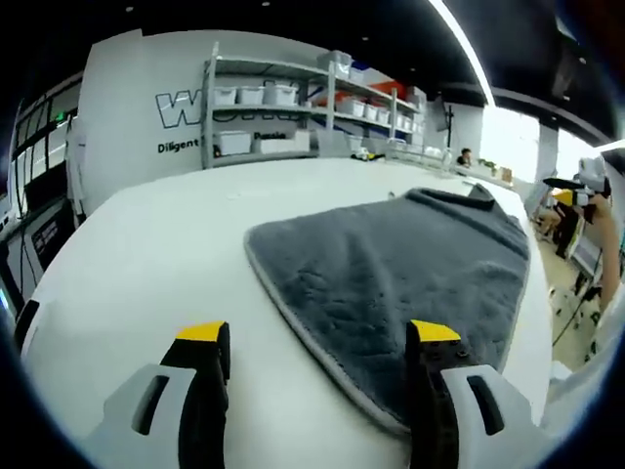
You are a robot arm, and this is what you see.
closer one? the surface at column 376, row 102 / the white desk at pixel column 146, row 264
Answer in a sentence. Between the surface at column 376, row 102 and the white desk at pixel column 146, row 264, the one closer to the camera is the white desk at pixel column 146, row 264.
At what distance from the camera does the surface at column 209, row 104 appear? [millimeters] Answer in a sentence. In camera coordinates, the surface at column 209, row 104 has a depth of 1482 millimeters.
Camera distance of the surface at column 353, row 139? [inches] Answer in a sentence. The distance from the camera to the surface at column 353, row 139 is 114 inches.
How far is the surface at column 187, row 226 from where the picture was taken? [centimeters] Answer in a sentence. The surface at column 187, row 226 has a depth from the camera of 29 centimeters.
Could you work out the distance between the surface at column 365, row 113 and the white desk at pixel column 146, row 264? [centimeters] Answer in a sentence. Going straight from the surface at column 365, row 113 to the white desk at pixel column 146, row 264 covers 338 centimeters.
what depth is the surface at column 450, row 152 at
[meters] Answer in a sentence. Measured from the camera, the surface at column 450, row 152 is 0.94 meters away.
